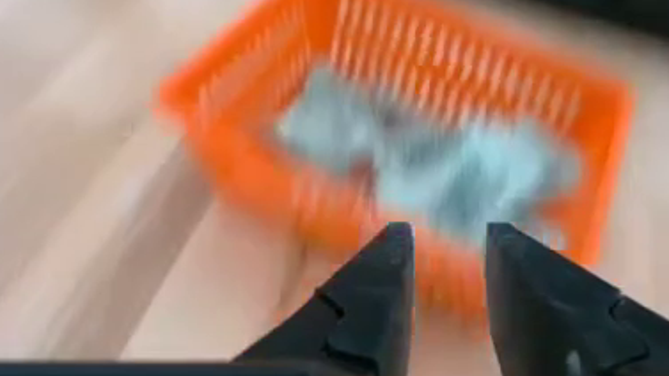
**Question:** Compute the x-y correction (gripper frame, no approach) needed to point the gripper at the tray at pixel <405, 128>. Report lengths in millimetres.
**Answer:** left 5, down 28

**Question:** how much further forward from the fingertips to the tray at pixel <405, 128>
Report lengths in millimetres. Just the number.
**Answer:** 155

